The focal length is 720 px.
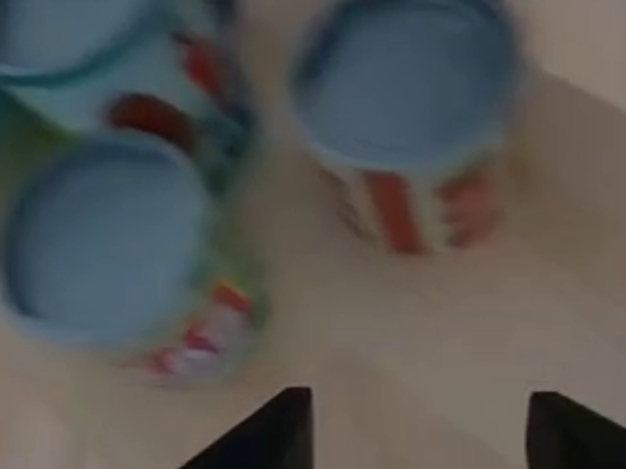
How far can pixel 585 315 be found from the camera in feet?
0.681

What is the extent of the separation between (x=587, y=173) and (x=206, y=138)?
0.121 meters

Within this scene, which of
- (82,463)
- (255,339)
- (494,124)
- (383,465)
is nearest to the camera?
(494,124)

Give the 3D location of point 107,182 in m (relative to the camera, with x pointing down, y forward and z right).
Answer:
(-0.014, 0.207, -0.057)

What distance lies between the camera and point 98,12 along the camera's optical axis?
0.194m

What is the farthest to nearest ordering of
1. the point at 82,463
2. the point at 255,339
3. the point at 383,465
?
the point at 82,463
the point at 255,339
the point at 383,465

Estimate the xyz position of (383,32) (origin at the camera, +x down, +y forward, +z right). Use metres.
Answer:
(-0.056, 0.204, 0.020)

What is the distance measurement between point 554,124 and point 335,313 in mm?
96

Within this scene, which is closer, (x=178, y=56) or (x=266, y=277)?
(x=178, y=56)

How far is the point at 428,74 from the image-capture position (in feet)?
0.639

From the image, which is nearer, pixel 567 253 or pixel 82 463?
pixel 567 253

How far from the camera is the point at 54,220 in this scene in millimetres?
207

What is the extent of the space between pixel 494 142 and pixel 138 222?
9.7 cm

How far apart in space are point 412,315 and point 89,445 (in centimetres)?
11.1

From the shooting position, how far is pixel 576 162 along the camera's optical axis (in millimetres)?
229

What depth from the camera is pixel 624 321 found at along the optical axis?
8.01 inches

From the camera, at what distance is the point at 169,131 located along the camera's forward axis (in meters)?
0.221

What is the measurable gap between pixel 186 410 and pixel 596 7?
0.342 meters

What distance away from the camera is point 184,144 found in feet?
0.745

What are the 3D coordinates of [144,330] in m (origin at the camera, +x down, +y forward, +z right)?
(0.025, 0.186, -0.043)

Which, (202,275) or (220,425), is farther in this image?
(220,425)

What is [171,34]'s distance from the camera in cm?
19.9

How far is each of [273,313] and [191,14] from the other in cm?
9.2
